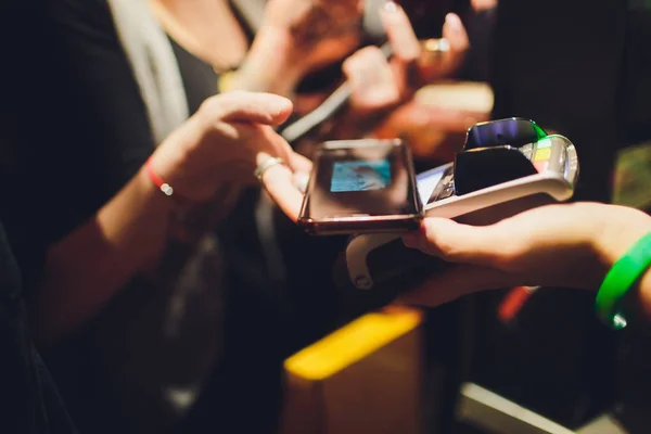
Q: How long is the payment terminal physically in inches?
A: 6.4 inches
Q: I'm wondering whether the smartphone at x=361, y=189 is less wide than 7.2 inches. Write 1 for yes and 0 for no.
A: 1
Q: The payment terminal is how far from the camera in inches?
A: 20.0 inches
